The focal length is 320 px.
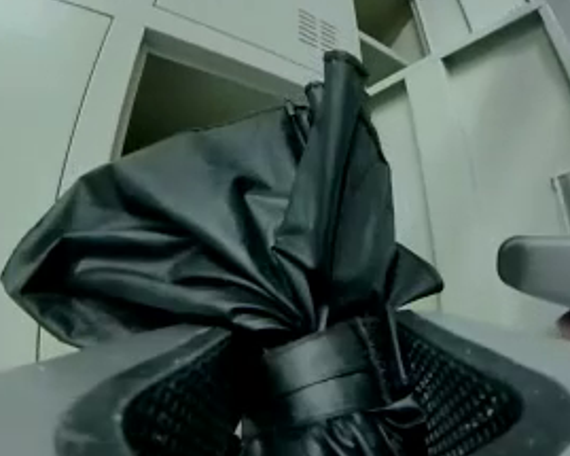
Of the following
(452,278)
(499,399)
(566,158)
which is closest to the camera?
(499,399)

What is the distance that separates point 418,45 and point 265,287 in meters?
0.746

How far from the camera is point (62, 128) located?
0.204 m

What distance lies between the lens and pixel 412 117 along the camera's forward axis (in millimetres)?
299

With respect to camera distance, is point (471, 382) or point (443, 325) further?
point (443, 325)

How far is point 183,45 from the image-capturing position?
271mm

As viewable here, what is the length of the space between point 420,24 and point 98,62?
70.2cm

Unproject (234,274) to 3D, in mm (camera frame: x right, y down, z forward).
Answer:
(-17, 16, 108)

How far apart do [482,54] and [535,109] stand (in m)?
0.082

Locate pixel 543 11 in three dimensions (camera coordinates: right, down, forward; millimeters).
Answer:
(222, -175, 182)

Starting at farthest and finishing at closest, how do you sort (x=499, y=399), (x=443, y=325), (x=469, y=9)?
(x=469, y=9) → (x=443, y=325) → (x=499, y=399)

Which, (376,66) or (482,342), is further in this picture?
(376,66)

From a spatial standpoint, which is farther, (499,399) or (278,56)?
(278,56)

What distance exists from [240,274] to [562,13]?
258.39 inches

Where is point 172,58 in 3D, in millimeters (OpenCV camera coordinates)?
(-115, -164, 281)

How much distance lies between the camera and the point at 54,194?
198 mm

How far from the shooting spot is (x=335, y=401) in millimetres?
100

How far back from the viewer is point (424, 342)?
0.320ft

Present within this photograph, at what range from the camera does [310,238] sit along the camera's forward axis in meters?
0.102

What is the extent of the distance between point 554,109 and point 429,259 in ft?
0.559

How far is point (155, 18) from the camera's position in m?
0.251

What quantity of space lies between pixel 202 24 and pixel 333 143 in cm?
27.4

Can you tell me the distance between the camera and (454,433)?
84 mm
